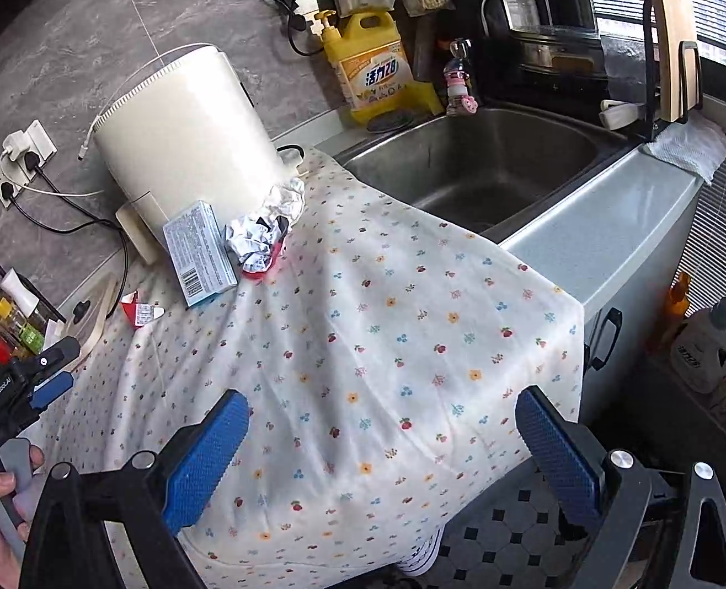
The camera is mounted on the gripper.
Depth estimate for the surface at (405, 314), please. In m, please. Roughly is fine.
0.25 metres.
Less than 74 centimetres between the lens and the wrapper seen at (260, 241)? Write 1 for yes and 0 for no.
1
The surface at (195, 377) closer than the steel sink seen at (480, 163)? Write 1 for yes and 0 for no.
1
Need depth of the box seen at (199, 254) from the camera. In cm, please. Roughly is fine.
35 centimetres.
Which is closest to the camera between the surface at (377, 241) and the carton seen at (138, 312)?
The surface at (377, 241).
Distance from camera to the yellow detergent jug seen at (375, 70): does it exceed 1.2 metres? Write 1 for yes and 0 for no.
0
